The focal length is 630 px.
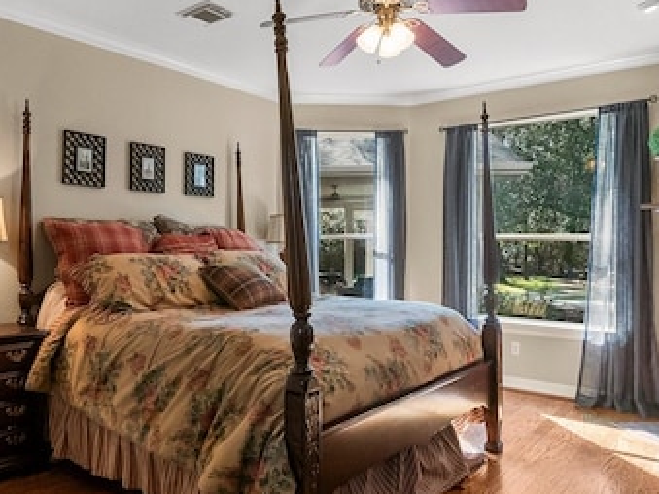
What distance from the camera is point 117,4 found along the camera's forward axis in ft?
11.7

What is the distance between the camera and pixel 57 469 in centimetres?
335

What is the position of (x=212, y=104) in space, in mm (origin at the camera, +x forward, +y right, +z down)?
(5025, -960, -1165)

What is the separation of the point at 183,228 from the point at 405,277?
2275 mm

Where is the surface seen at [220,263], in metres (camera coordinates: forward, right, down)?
(3.82, -0.68, 0.10)

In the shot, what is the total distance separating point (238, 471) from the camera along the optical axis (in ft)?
7.68

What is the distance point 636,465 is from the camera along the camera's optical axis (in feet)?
12.1

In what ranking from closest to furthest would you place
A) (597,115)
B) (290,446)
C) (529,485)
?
(290,446) < (529,485) < (597,115)

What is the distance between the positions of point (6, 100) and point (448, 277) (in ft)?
12.3

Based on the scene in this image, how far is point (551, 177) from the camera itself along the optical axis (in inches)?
212

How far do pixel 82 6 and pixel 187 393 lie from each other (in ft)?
7.94

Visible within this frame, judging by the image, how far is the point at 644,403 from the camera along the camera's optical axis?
4673 mm

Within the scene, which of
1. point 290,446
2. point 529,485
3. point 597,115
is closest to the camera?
point 290,446

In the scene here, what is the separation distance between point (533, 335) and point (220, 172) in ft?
9.46

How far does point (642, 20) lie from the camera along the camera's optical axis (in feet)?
13.4

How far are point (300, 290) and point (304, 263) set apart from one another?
12cm

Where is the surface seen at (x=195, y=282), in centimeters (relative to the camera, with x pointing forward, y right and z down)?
(364, -80, 21)

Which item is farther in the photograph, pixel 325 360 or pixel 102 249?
pixel 102 249

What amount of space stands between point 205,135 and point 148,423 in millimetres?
2798

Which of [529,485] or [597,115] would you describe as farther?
[597,115]

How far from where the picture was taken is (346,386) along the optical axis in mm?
2594

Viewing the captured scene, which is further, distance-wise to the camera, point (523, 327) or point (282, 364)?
point (523, 327)

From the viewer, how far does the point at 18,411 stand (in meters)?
3.18
